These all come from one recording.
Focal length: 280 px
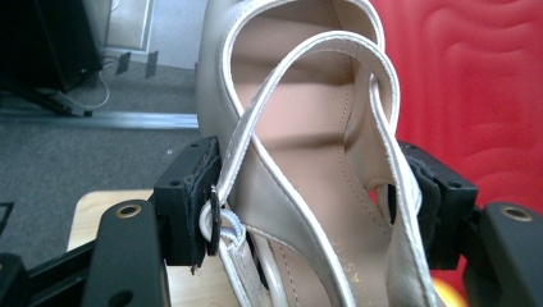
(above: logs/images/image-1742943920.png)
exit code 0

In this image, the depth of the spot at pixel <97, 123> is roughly 1218 mm.
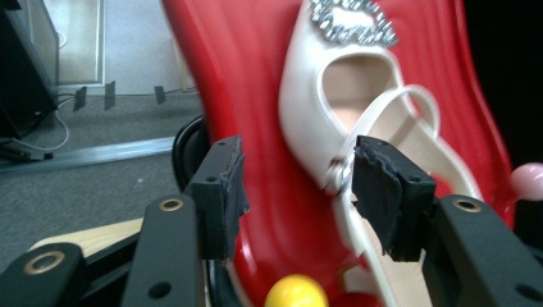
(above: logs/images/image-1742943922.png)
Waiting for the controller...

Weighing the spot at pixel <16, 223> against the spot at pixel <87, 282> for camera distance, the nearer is the spot at pixel <87, 282>.
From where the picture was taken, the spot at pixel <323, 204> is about 194 mm away.
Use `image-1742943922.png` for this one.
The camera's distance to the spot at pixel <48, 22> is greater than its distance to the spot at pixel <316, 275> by 1215 mm.
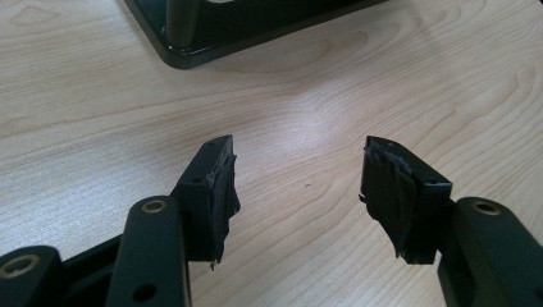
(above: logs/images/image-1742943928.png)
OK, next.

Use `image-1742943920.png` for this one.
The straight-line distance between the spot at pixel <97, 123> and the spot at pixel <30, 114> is 252 mm.
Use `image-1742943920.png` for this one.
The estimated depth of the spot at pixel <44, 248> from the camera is 919 mm.
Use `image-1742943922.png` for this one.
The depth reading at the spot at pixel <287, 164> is 189 mm.
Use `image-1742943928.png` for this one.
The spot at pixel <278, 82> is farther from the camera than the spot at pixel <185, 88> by 26 mm.
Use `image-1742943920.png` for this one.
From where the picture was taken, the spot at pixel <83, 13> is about 1063 mm away.
